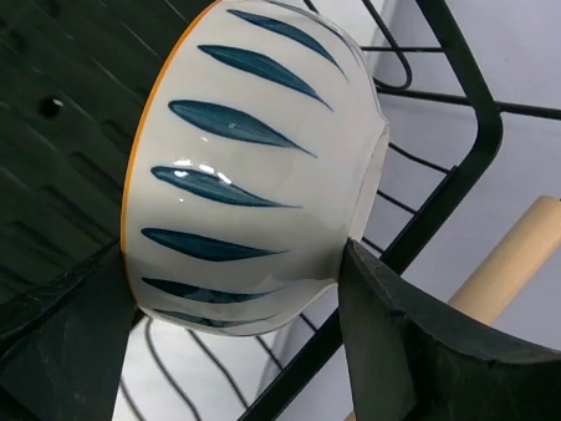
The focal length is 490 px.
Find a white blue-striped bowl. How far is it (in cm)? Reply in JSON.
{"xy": [261, 142], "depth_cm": 11.6}
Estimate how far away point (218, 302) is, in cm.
12.8
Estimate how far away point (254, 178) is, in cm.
11.6
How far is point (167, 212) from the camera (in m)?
0.118
